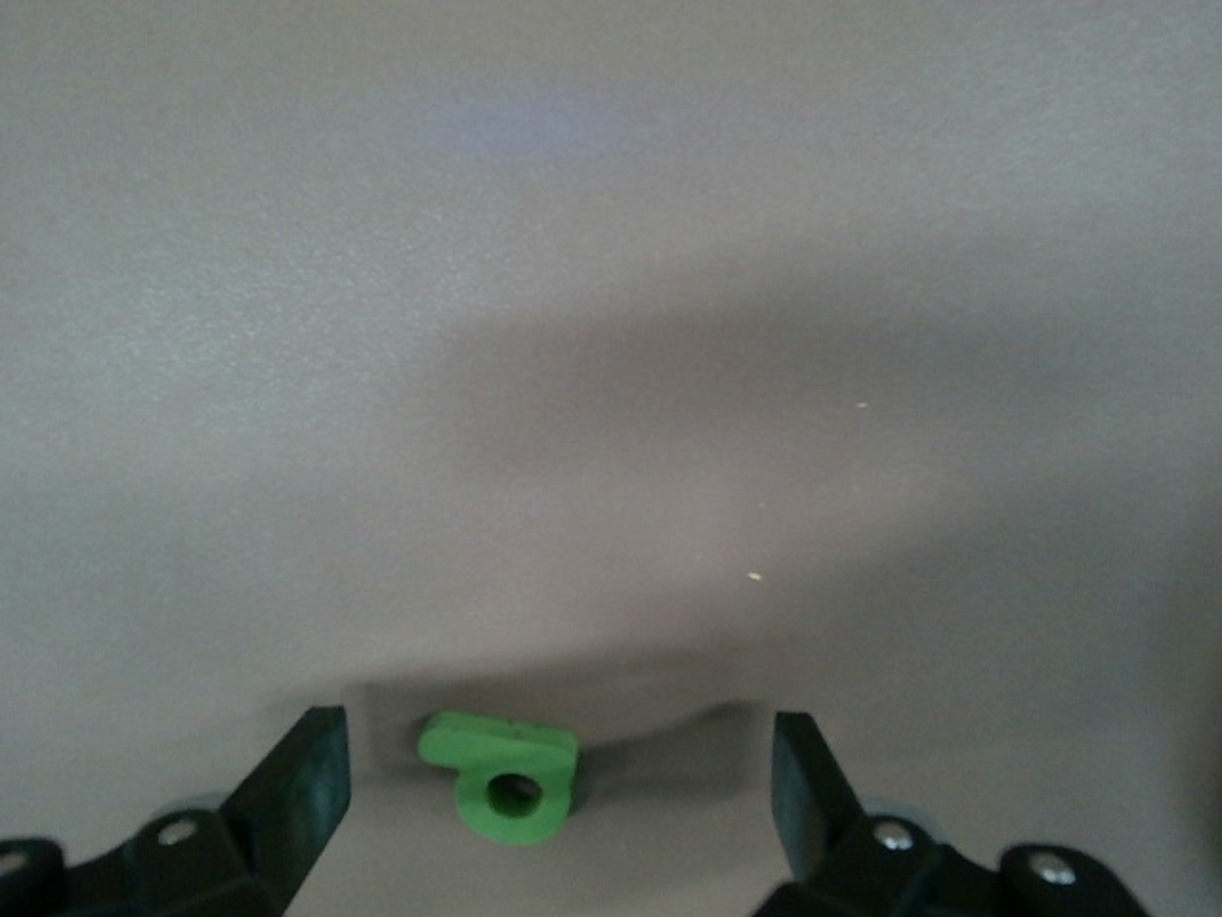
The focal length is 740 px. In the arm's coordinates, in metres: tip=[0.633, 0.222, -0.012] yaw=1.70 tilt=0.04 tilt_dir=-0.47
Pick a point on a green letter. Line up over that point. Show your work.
Green letter: pixel (506, 776)
Where the gripper would land: (567, 730)
Error right in the image ≈ -0.013 m
Error up in the image ≈ -0.005 m
Image right, in the arm's axes = (cos(yaw), sin(yaw)) = (cos(1.70), sin(1.70)) = (-0.129, 0.992)
Image up, in the arm's axes = (-sin(yaw), cos(yaw)) = (-0.992, -0.129)
Move = error right × image right + error up × image up = -0.013 × (-0.129, 0.992) + (-0.005) × (-0.992, -0.129) = (0.007, -0.012) m
Target = tip + move = (0.633, 0.222) + (0.007, -0.012) = (0.640, 0.210) m
Distance to move = √(0.007² + (-0.012)²) = 0.014 m
Lined up before moving (within 0.02 m)? 0.014 < 0.02, so yes
